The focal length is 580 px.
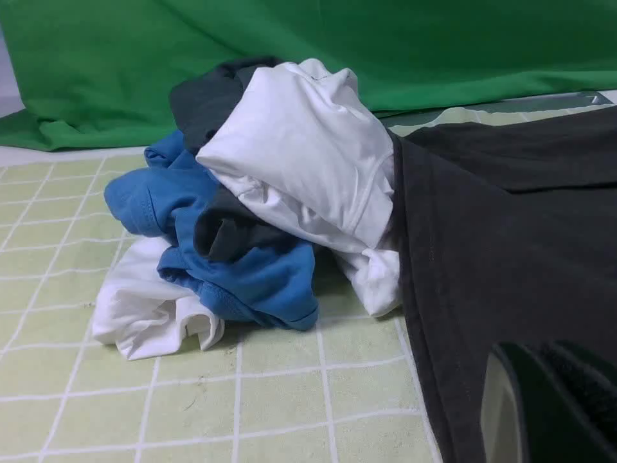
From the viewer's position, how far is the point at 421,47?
24.04 inches

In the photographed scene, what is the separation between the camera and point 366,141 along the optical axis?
0.38m

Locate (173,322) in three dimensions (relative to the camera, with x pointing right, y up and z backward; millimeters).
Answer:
(-76, -52, -329)

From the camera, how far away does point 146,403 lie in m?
0.31

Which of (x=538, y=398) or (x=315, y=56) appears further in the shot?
(x=315, y=56)

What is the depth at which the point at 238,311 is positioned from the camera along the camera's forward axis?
32.6 cm

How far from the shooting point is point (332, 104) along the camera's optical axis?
0.37 m

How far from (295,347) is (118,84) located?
15.70 inches

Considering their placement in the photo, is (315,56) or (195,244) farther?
(315,56)

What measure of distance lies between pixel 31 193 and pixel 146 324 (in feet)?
0.89

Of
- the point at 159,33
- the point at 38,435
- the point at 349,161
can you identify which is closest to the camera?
the point at 38,435

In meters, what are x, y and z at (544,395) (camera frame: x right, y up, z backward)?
(0.039, -0.027, -0.095)

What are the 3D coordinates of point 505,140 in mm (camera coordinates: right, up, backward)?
(177, 82, -523)

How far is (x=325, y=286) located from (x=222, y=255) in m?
0.09

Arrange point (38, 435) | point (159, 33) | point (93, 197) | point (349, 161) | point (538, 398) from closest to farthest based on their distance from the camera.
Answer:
point (538, 398)
point (38, 435)
point (349, 161)
point (93, 197)
point (159, 33)

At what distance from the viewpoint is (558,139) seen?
1.683ft

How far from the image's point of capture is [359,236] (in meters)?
0.35

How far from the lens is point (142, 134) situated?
608mm

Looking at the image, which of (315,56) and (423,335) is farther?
(315,56)

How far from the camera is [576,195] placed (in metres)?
0.44

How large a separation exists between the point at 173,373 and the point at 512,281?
20.4cm

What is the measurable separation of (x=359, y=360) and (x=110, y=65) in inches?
17.10

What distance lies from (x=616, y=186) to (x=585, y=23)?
0.790ft
